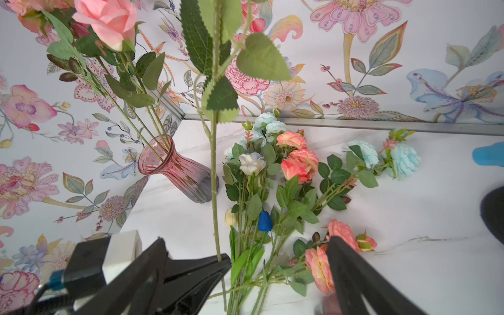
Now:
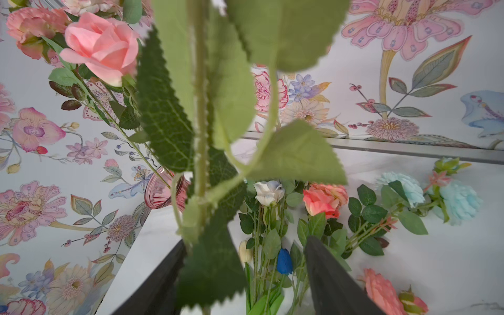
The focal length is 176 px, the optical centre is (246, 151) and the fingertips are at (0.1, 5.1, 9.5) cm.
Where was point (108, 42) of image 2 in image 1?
[112, 8]
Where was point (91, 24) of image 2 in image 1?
out of view
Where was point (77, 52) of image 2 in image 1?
[86, 15]
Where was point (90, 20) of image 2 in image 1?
out of view
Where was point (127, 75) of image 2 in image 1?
[127, 39]
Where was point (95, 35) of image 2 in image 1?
[102, 2]
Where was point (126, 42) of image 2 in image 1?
[126, 11]
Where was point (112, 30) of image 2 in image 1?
[115, 0]
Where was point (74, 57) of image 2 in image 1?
[84, 19]
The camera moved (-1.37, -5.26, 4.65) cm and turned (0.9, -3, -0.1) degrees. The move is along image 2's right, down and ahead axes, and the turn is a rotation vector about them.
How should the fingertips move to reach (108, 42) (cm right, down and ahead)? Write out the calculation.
In image 1: (112, 8)
Lens distortion: small, but non-square pixels can throw off triangulation
Depth by eye ≈ 15.5 cm
Right of the camera ≈ -12.2 cm
Down from the camera ≈ -8.9 cm
From the fingertips = (right, down, depth) − fingertips = (-12.2, -8.9, 15.5) − (0.1, 5.1, 9.5) = (-12.3, -14.0, 6.0) cm
If I closed now, would that point be between the fingertips? no
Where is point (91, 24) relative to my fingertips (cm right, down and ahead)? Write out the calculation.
In image 1: out of view, so can't triangulate
Depth by eye ≈ 15.8 cm
Right of the camera ≈ -14.0 cm
Down from the camera ≈ -10.6 cm
From the fingertips = (right, down, depth) − fingertips = (-14.0, -10.6, 15.8) − (0.1, 5.1, 9.5) = (-14.1, -15.7, 6.3) cm
If I closed now, would that point be between the fingertips? no
